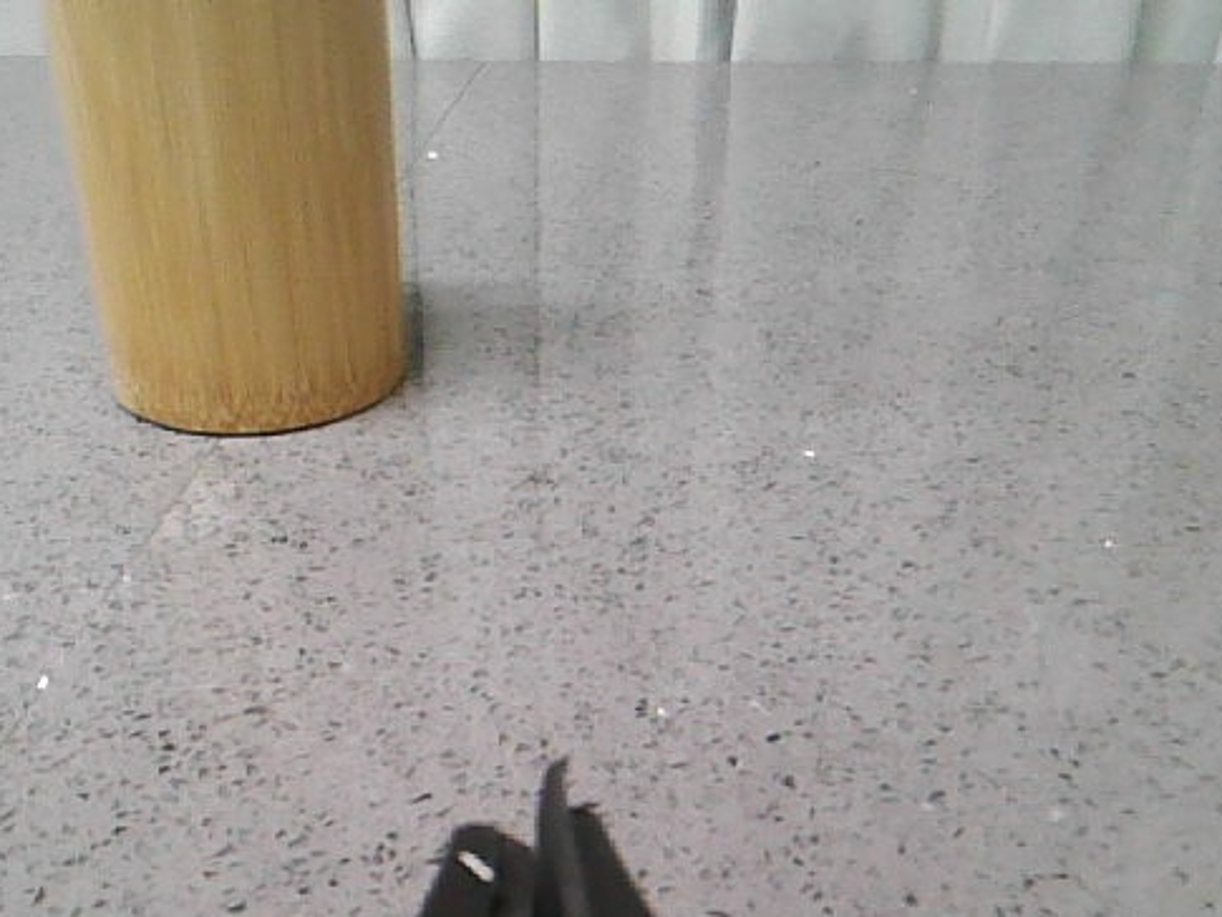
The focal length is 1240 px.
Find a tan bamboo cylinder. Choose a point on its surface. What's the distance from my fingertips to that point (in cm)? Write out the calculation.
Where the fingertips would meet: pixel (537, 916), depth ≈ 11.7 cm
Tan bamboo cylinder: pixel (225, 119), depth ≈ 27.6 cm
Forward = object depth - fingertip depth = 27.6 - 11.7 = 15.9 cm
Right of the fingertips ≈ -6.5 cm
Down from the fingertips ≈ -13.3 cm
Total distance = sqrt(forward^2 + right^2 + down^2) = sqrt(15.9^2 + (-6.5)^2 + (-13.3)^2) = 21.7 cm
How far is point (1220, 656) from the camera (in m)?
0.234
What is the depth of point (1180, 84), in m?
0.633
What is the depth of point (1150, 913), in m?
0.183
